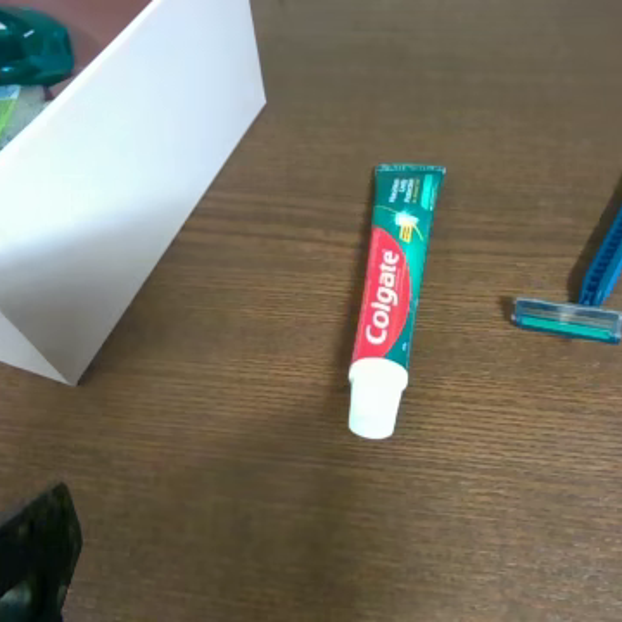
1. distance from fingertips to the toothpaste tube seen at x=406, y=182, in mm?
192 mm
